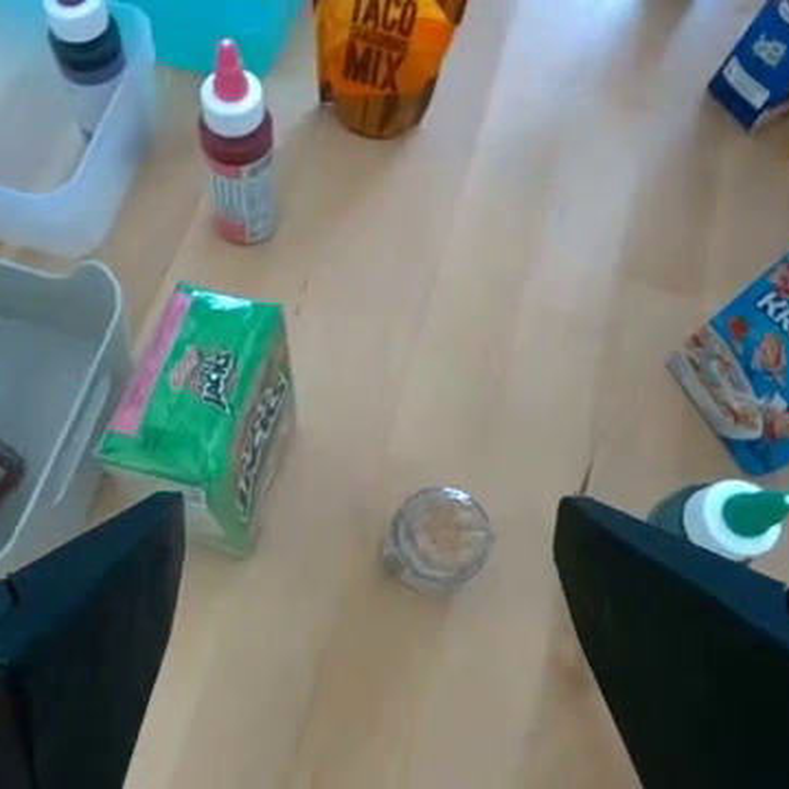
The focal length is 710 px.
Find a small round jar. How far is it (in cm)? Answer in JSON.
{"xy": [439, 538], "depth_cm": 28.1}
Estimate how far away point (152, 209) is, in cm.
40.3
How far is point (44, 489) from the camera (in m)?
0.266
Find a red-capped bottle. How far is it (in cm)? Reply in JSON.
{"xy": [235, 121], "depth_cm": 31.2}
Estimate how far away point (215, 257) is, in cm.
39.2
